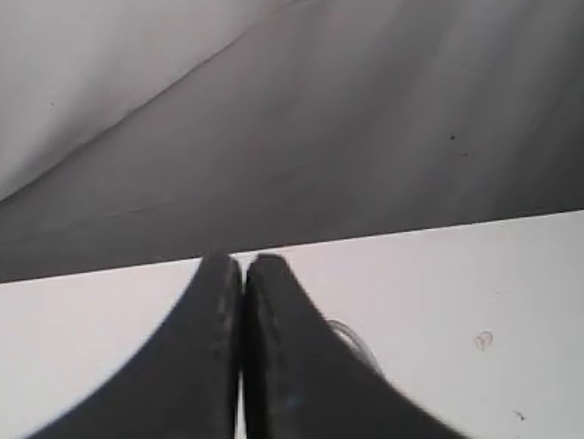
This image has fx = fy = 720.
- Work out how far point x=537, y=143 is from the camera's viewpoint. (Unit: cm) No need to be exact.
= 103
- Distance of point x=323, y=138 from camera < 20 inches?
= No.
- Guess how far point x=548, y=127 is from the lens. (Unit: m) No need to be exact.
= 1.01
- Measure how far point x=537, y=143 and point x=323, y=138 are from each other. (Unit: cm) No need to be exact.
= 29
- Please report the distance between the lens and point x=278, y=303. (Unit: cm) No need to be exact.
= 10
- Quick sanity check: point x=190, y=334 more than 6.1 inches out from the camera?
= No.
